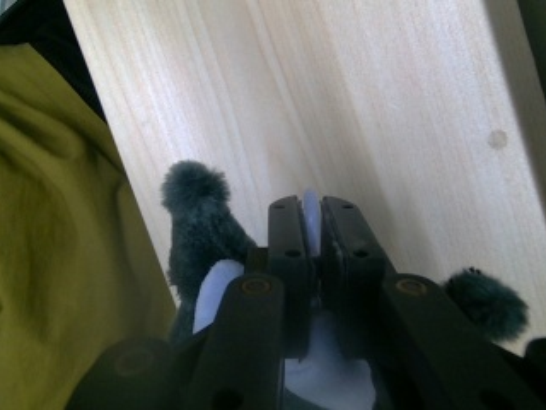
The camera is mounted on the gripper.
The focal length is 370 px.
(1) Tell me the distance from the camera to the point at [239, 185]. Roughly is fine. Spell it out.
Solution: one hundred sixty-one millimetres
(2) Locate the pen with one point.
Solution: no pen in this image
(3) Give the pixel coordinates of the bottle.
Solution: no bottle in this image
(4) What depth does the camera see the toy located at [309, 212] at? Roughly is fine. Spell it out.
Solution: one hundred ten millimetres
